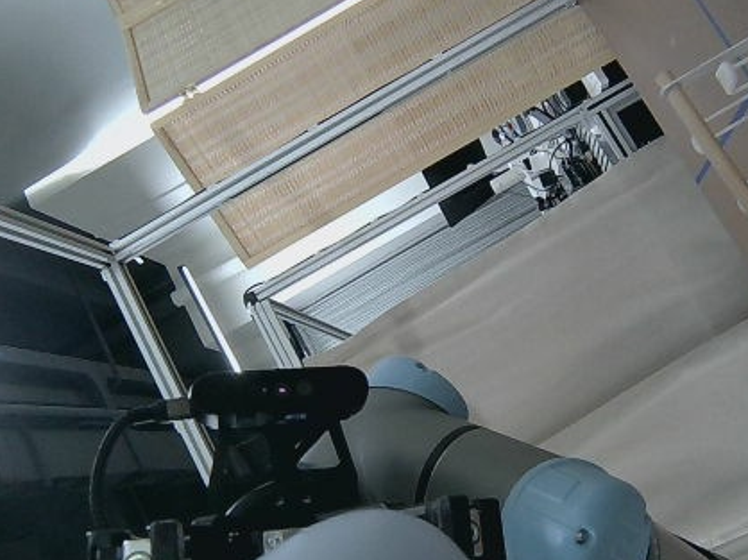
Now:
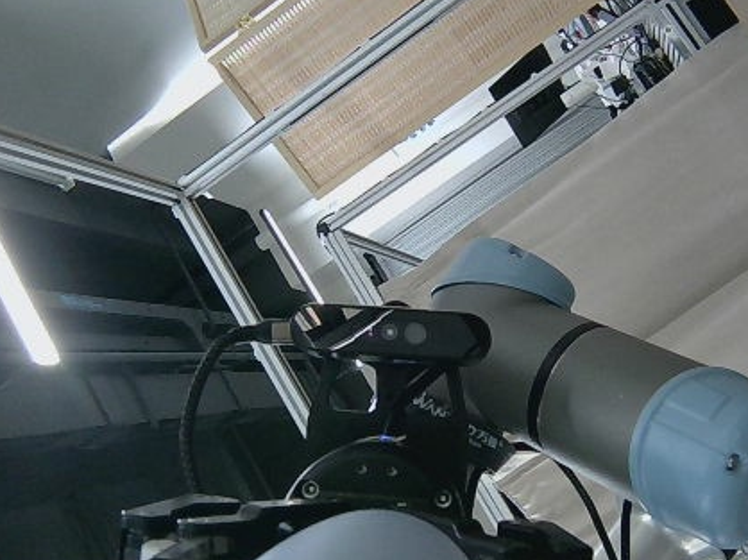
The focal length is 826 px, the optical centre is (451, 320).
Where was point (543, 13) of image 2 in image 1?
[483, 110]
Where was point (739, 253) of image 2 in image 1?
[656, 351]
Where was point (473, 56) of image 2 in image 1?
[413, 143]
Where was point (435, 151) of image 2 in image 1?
[369, 230]
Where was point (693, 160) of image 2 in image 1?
[617, 259]
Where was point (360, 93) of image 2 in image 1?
[300, 169]
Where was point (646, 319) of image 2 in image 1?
[565, 409]
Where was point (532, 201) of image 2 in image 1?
[462, 287]
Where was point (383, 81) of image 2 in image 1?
[324, 159]
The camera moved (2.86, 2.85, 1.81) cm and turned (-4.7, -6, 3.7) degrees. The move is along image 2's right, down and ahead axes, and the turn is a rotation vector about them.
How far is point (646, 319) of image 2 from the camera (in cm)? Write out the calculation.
In image 1: (565, 409)
Lens distortion: small
Corrected for the turn = (565, 409) rotated by (4.7, 6, -3.7) degrees = (657, 332)
Parallax in y = 332 − 319 = 13 px
Pixels from centre = 332 − 320 = 12 px
Depth = (focal length × move down − pixels from centre × move ahead) / parallax = (826 × 2.85 − 12 × 1.81) / 13 = (2354.1 − 21.72) / 13 = 2332.38 / 13 = 179.4 cm
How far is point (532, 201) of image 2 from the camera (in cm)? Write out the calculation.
In image 1: (462, 287)
Lens distortion: small
Corrected for the turn = (462, 287) rotated by (4.7, 6, -3.7) degrees = (545, 215)
Parallax in y = 215 − 201 = 14 px
Pixels from centre = 215 − 320 = -105 px
Depth = (focal length × move down − pixels from centre × move ahead) / parallax = (826 × 2.85 − (-105) × 1.81) / 14 = (2354.1 − (-190.05)) / 14 = 2544.15 / 14 = 181.7 cm
